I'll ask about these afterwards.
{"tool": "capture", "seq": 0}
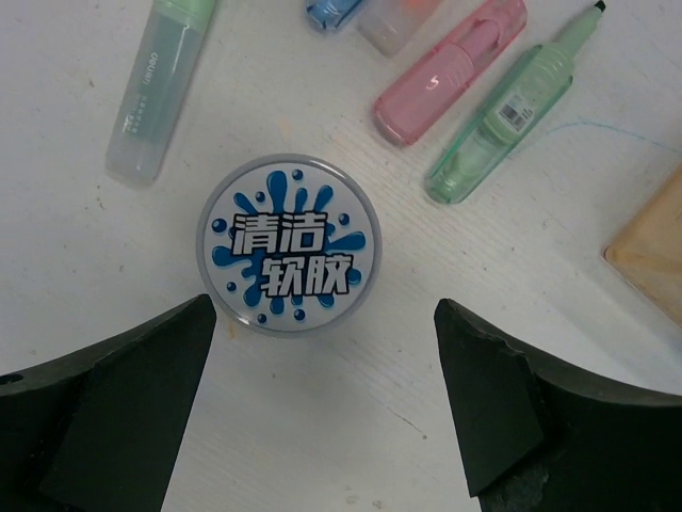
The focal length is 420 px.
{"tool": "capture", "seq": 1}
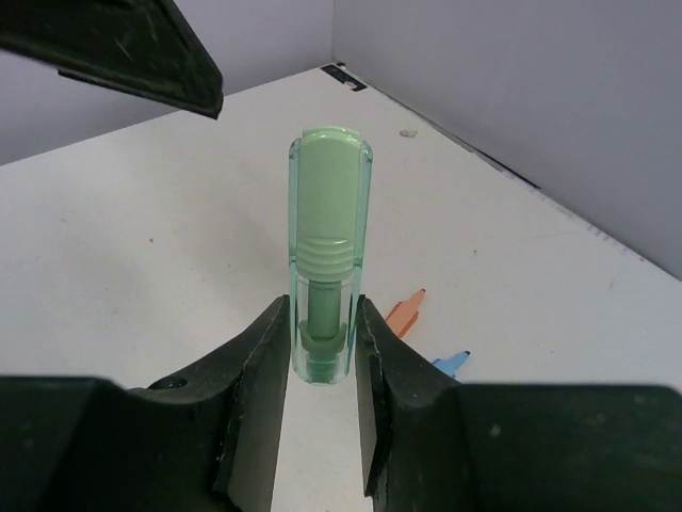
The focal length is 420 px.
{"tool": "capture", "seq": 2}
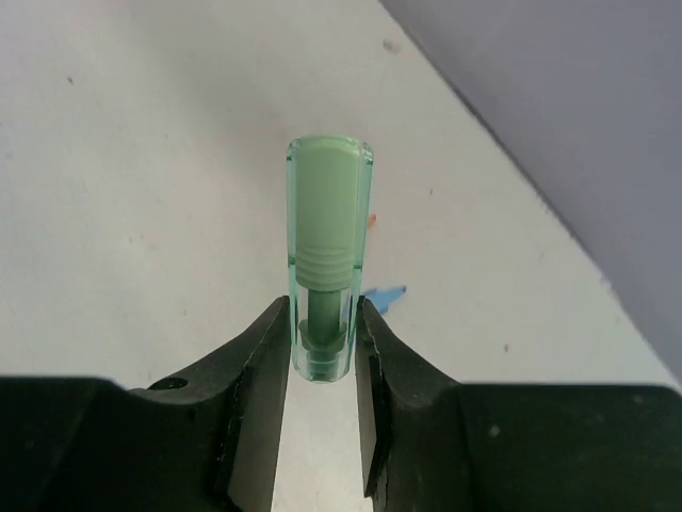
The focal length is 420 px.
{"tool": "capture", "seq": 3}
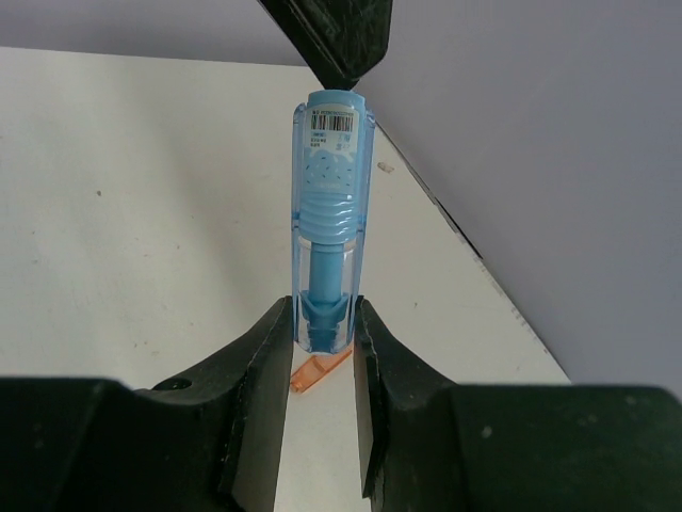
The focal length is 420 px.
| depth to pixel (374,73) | 0.806 m. |
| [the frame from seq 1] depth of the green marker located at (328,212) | 0.130 m. |
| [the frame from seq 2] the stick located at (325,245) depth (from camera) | 0.132 m. |
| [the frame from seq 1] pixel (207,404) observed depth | 0.058 m. |
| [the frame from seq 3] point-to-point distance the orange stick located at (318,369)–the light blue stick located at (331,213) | 0.338 m. |
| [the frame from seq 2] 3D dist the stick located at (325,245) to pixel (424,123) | 0.499 m. |
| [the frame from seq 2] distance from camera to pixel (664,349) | 0.576 m. |
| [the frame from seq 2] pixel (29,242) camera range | 0.328 m. |
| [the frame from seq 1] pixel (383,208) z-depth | 0.579 m. |
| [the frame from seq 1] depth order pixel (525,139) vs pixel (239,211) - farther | Pixel (525,139). |
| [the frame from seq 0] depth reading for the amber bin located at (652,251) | 0.217 m. |
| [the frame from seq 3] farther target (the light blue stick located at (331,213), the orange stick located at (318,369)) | The orange stick. |
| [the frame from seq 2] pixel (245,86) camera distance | 0.486 m. |
